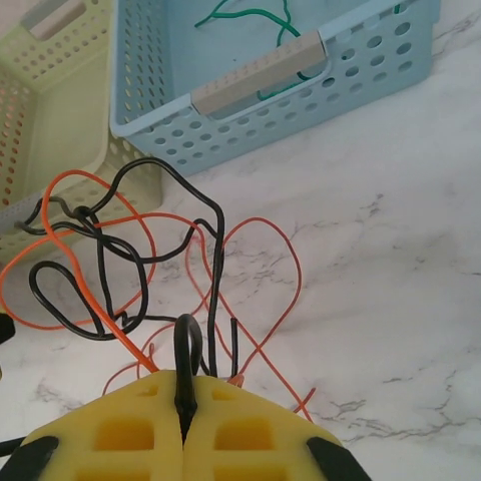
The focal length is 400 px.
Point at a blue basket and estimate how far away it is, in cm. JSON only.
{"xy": [375, 42], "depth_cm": 22.0}
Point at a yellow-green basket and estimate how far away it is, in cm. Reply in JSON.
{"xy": [36, 124], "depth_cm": 51.0}
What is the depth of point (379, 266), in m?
0.230
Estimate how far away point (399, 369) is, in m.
0.205
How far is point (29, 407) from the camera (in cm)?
33.4
